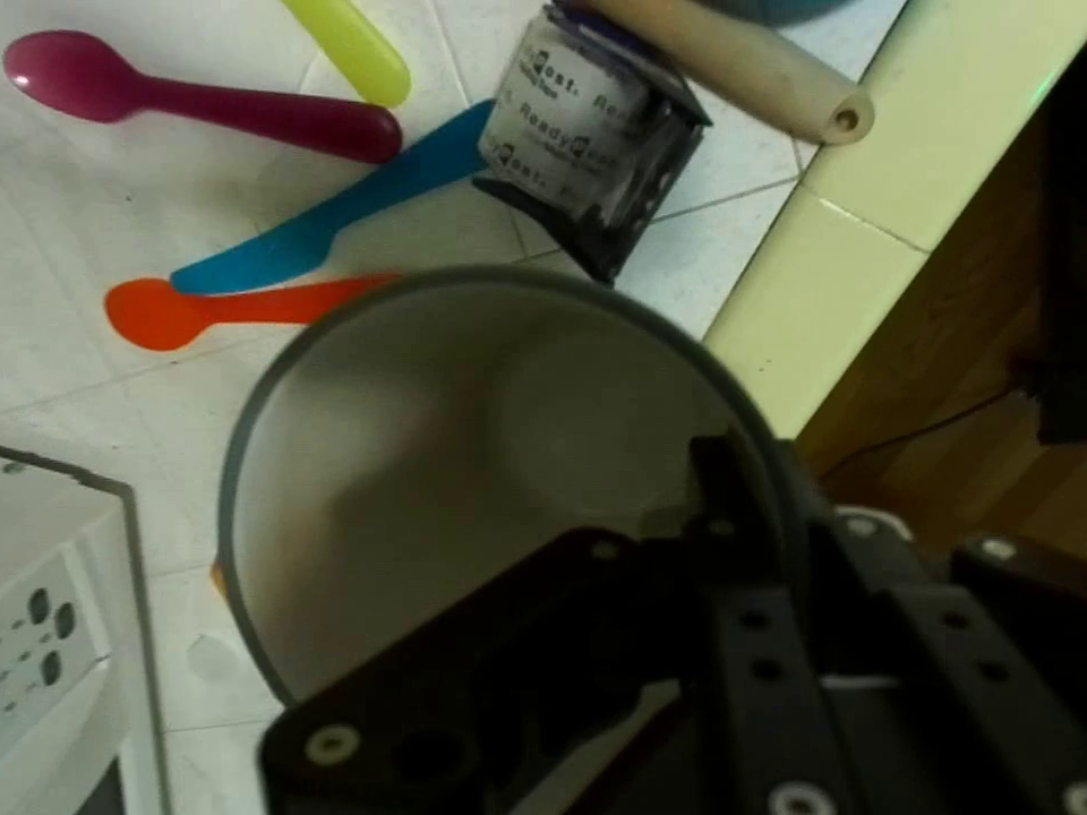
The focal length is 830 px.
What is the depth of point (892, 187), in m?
0.287
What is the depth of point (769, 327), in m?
0.316
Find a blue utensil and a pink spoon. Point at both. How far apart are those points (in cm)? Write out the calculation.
Blue utensil: pixel (283, 252), depth ≈ 34.5 cm
Pink spoon: pixel (67, 69), depth ≈ 31.5 cm
Offset across the image ≈ 9.5 cm
Depth offset = 34.5 - 31.5 = 3.0 cm
Total distance = √(offset across the image² + depth offset²) = √(9.5² + 3.0²) = 10.0 cm
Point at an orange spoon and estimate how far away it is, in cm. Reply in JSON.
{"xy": [157, 315], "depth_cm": 37.1}
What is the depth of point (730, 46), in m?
0.267
